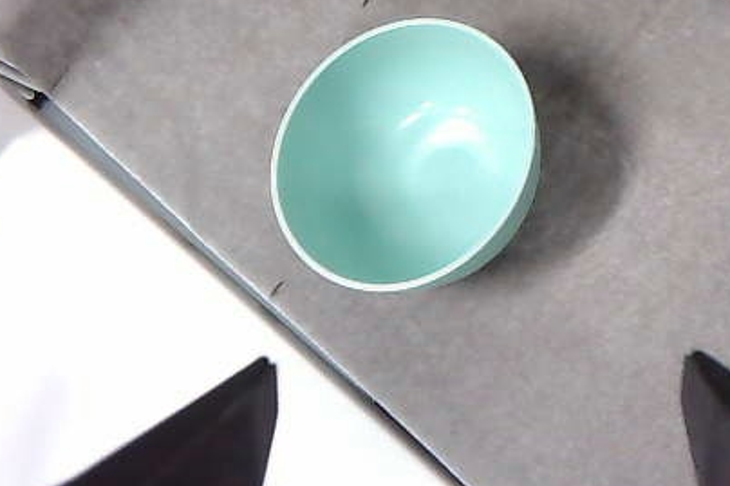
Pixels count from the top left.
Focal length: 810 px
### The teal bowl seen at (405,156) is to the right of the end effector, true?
no

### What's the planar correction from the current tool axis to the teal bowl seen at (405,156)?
3.5 centimetres to the left and 5.6 centimetres down

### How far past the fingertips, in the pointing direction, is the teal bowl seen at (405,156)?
about 26.4 centimetres

